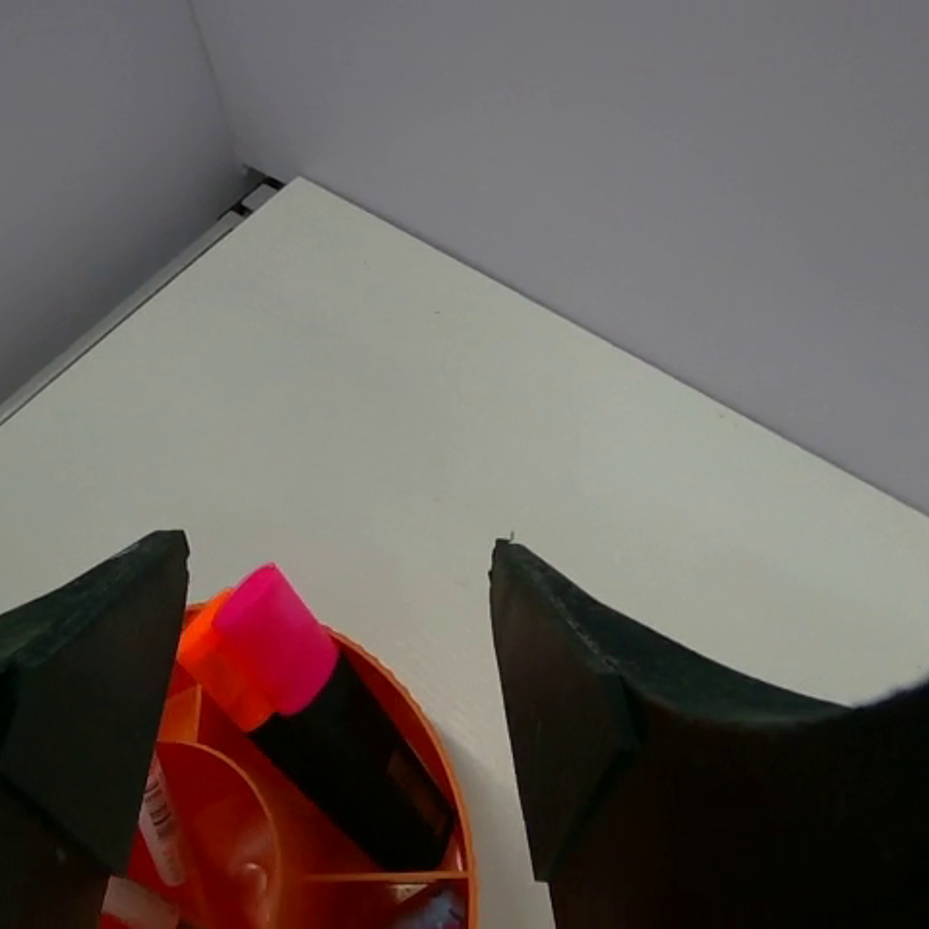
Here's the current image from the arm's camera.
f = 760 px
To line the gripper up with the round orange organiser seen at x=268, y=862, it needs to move 1.8 centimetres to the left.
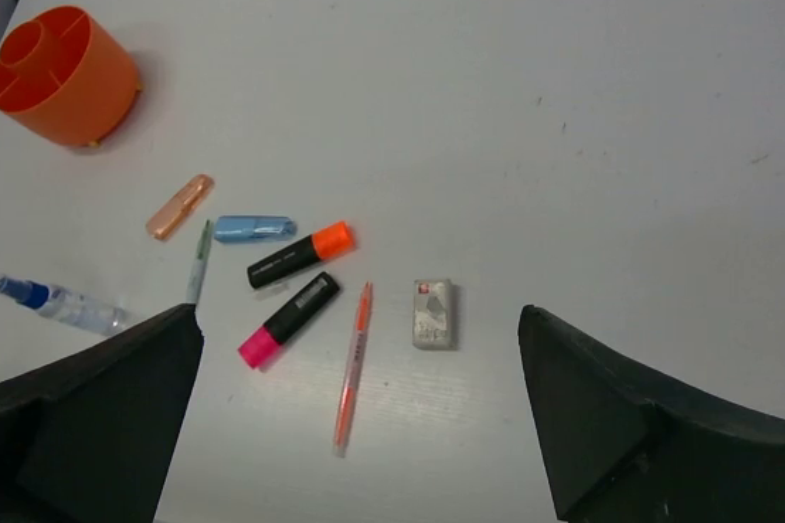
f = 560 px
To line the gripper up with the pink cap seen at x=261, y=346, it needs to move 9.8 centimetres to the left.
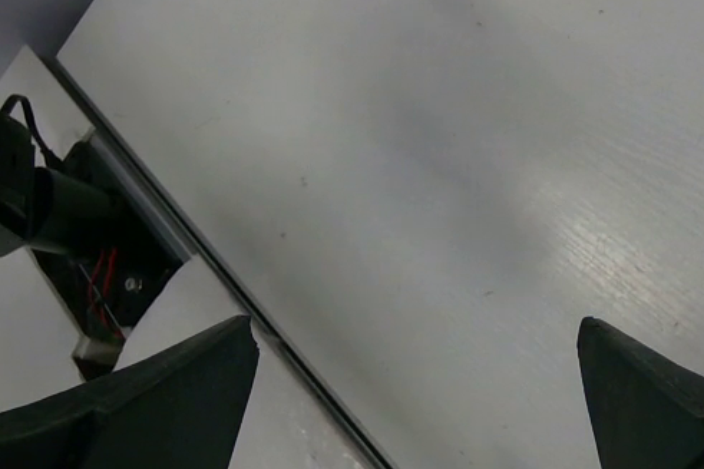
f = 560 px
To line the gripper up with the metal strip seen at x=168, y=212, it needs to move 21.2 centimetres to the left.
